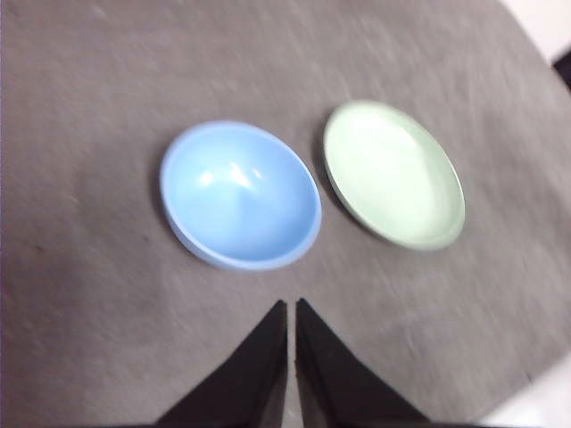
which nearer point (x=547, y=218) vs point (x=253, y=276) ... Point (x=253, y=276)
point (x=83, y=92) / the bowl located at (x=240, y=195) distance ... 0.168 meters
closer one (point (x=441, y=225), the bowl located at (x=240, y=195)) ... The bowl located at (x=240, y=195)
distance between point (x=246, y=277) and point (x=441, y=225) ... 0.258 meters
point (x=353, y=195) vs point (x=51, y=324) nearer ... Point (x=51, y=324)
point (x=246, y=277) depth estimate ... 0.359 meters
